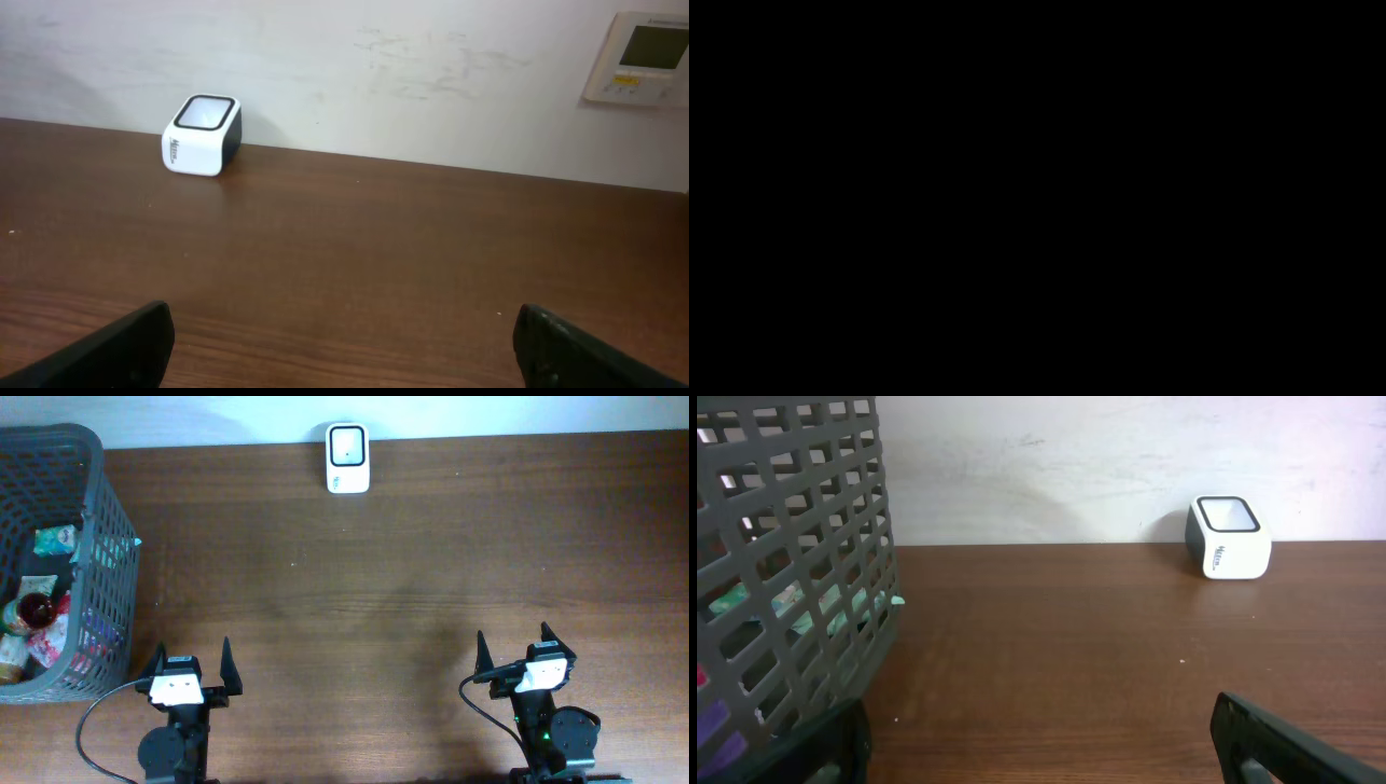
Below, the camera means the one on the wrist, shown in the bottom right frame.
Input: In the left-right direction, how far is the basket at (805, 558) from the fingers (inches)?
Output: 6 to the left
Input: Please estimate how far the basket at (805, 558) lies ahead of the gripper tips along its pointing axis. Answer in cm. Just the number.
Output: 13
